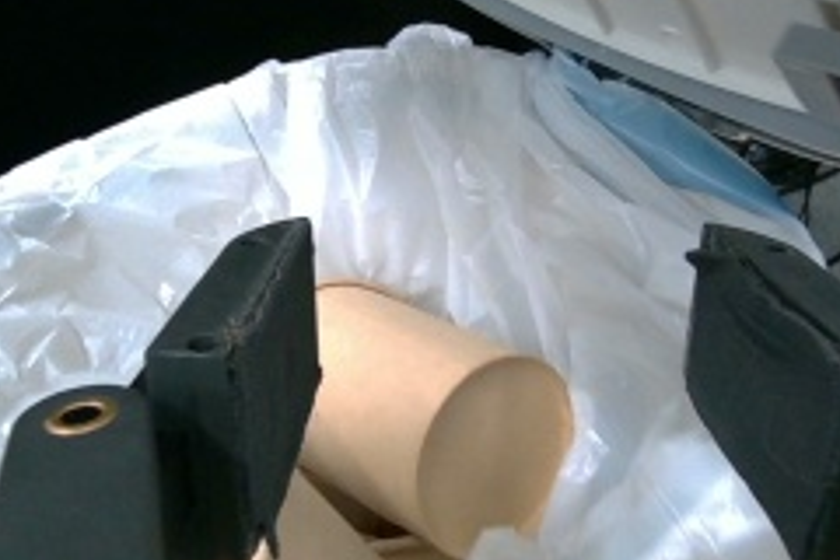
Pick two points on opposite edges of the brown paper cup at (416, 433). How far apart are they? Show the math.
Actual span ≈ 4.9 cm
Edge pixels: (382, 512), (462, 329)
Apparent span = √((462 - 382)² + (512 - 329)²) = 200 px
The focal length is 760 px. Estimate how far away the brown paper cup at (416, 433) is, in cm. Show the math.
Depth = focal length · actual span / apparent span = 760 · 4.9 / 200 = 18.6 cm
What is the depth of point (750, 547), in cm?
11.5
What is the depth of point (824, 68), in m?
0.10
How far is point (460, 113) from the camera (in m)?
0.23
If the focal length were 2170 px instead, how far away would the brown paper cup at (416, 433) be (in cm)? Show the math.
Depth = focal length · actual span / apparent span = 2170 · 4.9 / 200 = 53.2 cm
